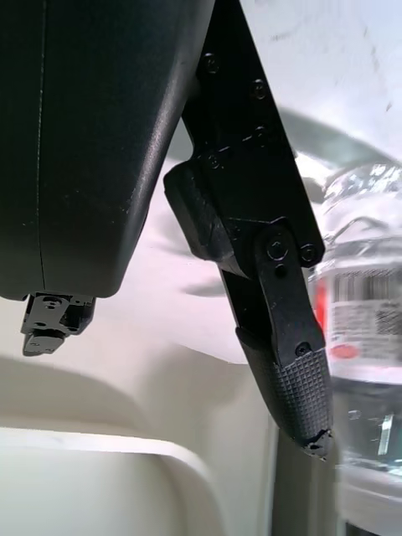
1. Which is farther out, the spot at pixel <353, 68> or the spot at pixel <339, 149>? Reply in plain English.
The spot at pixel <339, 149> is further.
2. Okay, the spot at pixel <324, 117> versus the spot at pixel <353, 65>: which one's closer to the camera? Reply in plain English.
The closer one is the spot at pixel <353, 65>.
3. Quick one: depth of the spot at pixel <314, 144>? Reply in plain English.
Around 163 millimeters.
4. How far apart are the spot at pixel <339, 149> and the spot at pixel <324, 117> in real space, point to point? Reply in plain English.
It comes to 22 millimeters.
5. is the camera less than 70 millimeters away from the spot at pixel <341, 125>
No
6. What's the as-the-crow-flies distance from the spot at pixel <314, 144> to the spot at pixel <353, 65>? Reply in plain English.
Straight line: 40 millimeters.
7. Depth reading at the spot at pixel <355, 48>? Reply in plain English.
About 121 millimeters.
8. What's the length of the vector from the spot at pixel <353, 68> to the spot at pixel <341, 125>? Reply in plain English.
Approximately 27 millimeters.
